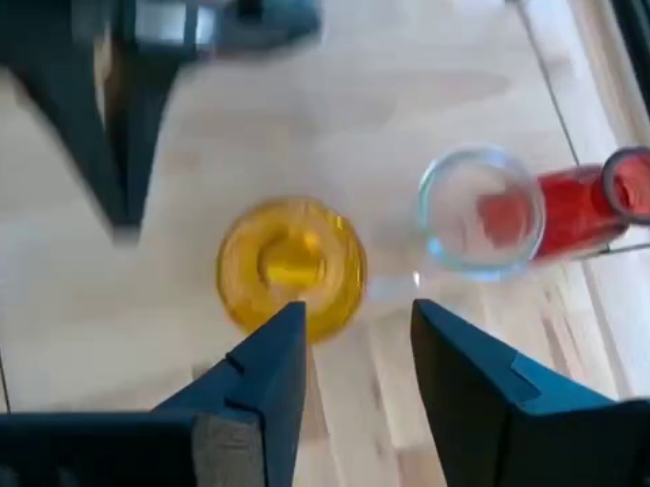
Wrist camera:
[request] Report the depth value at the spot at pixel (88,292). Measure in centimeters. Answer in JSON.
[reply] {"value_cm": 27.5}
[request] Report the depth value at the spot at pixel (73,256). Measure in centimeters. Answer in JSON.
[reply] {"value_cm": 27.8}
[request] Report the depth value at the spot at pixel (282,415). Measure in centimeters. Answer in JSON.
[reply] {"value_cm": 7.2}
